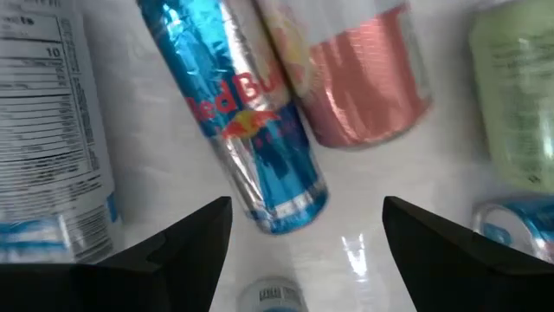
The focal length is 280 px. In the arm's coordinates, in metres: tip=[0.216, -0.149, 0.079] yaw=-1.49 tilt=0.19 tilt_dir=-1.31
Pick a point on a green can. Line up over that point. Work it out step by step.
Green can: at (512, 31)
Where the gripper would land: (285, 173)
Gap right in the picture ≈ 0.123 m
Gap up in the picture ≈ 0.070 m
Picture right, in the arm's axes = (cos(yaw), sin(yaw)) = (cos(-1.49), sin(-1.49)) = (0.081, -0.997)
Picture up, in the arm's axes = (-sin(yaw), cos(yaw)) = (0.997, 0.081)
Move = gap right · picture right + gap up · picture up = 0.123 · (0.081, -0.997) + 0.070 · (0.997, 0.081) = (0.080, -0.117) m
Goal = tip + move = (0.216, -0.149) + (0.080, -0.117) = (0.296, -0.266) m
Distance to move = √(0.080² + (-0.117)²) = 0.142 m
Already lined up (within 0.02 m)? 0.142 ≥ 0.02, so no
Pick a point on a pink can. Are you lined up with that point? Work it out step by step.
Pink can: at (347, 44)
Where the gripper would land: (285, 173)
Gap right in the picture ≈ 0.024 m
Gap up in the picture ≈ 0.061 m
Picture right, in the arm's axes = (cos(yaw), sin(yaw)) = (cos(-1.49), sin(-1.49)) = (0.081, -0.997)
Picture up, in the arm's axes = (-sin(yaw), cos(yaw)) = (0.997, 0.081)
Move = gap right · picture right + gap up · picture up = 0.024 · (0.081, -0.997) + 0.061 · (0.997, 0.081) = (0.063, -0.019) m
Goal = tip + move = (0.216, -0.149) + (0.063, -0.019) = (0.279, -0.168) m
Distance to move = √(0.063² + (-0.019)²) = 0.066 m
Lined up (within 0.02 m)? 0.066 ≥ 0.02, so no
